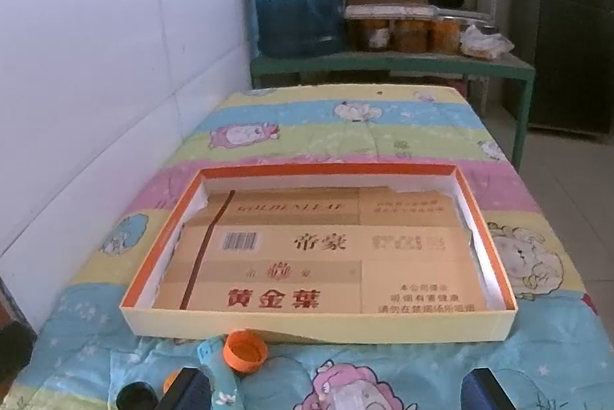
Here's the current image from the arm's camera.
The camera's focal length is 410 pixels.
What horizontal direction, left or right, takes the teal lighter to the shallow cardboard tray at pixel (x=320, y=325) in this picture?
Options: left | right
right
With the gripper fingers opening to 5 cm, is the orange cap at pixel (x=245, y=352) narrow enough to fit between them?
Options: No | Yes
Yes
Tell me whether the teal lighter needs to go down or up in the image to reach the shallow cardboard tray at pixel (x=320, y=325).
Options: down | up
up
